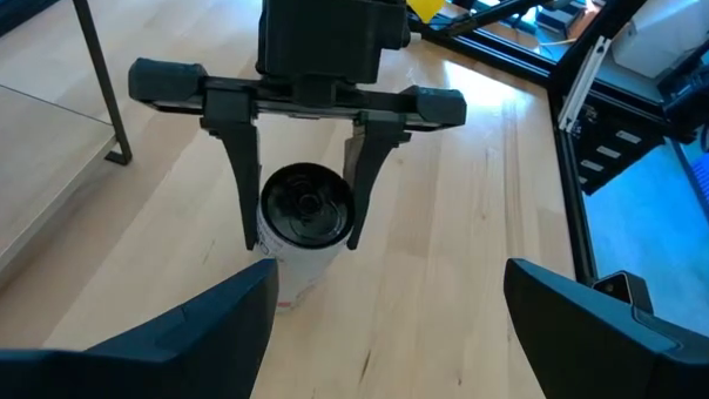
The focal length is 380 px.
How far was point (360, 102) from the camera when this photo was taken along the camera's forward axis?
220 millimetres

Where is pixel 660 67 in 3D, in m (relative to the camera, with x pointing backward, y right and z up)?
(-2.918, 2.347, 1.013)

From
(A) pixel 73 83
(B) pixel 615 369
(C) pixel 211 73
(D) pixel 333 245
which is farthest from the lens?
(C) pixel 211 73

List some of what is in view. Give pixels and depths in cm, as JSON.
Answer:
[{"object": "can", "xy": [306, 222], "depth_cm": 21.5}]

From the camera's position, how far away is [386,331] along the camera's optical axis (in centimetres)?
34.9

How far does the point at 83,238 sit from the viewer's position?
32.3cm

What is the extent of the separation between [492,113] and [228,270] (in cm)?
46.3

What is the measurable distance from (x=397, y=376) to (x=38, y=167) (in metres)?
0.344

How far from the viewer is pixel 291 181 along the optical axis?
0.223 metres

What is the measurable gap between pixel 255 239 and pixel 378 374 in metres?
0.177

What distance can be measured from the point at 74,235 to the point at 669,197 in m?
2.748

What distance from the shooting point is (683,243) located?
1.948m

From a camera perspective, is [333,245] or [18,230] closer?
[333,245]

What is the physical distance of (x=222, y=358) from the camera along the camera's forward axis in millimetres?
72

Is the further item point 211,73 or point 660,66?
point 660,66

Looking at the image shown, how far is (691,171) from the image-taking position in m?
2.366

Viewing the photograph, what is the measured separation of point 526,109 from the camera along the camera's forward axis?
2.073 ft

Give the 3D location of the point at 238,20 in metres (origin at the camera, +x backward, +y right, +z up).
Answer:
(-0.557, -0.169, 0.261)
